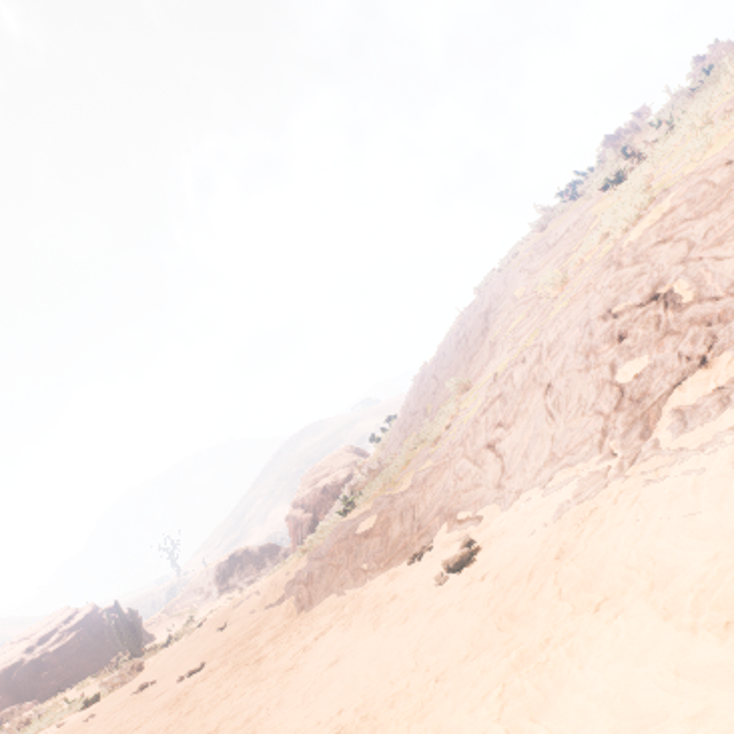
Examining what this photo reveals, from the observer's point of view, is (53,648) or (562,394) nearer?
(562,394)

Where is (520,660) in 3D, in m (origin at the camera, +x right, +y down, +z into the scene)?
(0.95, 1.87, 3.98)

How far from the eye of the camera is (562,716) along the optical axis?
3.04 m

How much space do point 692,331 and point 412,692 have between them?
418 cm

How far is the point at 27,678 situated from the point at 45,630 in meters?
4.28

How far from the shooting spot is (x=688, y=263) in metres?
7.13

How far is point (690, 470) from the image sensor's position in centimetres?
488

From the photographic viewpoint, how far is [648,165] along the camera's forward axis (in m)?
11.6

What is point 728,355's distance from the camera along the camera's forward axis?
227 inches

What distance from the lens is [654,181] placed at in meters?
10.5

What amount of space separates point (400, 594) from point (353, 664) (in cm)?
186

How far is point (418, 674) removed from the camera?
15.3ft

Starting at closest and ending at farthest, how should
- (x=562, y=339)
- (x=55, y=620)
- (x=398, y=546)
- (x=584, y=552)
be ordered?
(x=584, y=552), (x=562, y=339), (x=398, y=546), (x=55, y=620)

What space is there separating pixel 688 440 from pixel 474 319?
1069 cm

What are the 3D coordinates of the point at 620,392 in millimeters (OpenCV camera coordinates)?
(2492, 317, 6809)

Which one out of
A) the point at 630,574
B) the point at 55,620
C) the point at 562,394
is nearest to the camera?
the point at 630,574

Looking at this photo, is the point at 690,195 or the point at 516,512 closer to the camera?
the point at 516,512

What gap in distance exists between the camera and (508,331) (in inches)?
509

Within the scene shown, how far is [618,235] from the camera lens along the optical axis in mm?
9478

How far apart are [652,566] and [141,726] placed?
307 inches

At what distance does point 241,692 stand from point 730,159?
27.5 feet

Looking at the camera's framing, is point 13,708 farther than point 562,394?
Yes

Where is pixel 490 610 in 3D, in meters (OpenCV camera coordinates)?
(0.98, 2.01, 5.16)
